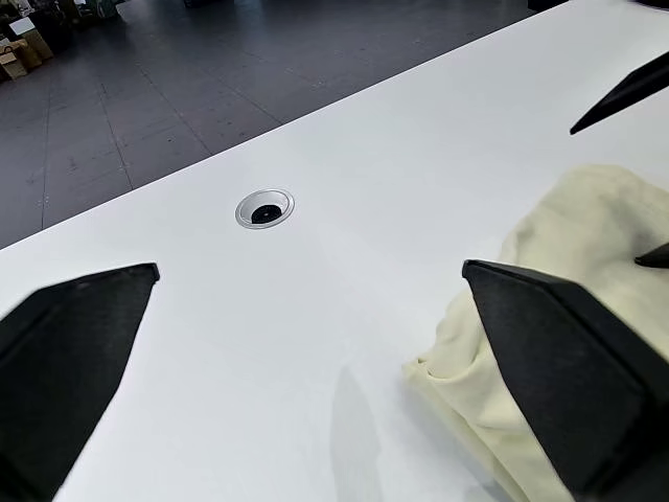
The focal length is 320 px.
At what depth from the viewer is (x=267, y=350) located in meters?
0.223

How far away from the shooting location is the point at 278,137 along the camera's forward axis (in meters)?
0.438

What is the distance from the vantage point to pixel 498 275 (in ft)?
0.269

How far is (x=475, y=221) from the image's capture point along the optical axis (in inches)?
10.85

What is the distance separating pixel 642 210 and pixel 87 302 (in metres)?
0.346

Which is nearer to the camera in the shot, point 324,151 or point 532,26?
point 324,151

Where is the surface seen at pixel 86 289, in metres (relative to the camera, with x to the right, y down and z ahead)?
(-0.055, 0.005, 0.070)

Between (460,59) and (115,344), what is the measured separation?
2.067 ft

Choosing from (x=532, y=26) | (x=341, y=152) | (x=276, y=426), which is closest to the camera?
(x=276, y=426)

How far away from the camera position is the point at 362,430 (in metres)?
0.179

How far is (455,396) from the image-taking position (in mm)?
180

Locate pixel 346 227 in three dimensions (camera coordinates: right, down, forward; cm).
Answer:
(1.2, -3.6, 29.7)

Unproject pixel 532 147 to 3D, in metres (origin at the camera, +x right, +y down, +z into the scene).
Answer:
(0.210, -0.124, 0.335)

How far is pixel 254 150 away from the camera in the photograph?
423mm

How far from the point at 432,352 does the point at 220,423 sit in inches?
5.45

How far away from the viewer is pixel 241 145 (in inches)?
17.18

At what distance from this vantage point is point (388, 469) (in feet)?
0.540

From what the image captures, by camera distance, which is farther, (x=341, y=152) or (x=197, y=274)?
(x=341, y=152)

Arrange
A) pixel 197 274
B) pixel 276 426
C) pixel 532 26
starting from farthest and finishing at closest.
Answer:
pixel 532 26
pixel 197 274
pixel 276 426

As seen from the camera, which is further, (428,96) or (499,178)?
(428,96)

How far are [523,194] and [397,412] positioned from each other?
22.8 centimetres

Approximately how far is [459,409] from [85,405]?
0.559 ft

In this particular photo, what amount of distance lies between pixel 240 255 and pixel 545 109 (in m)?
0.399
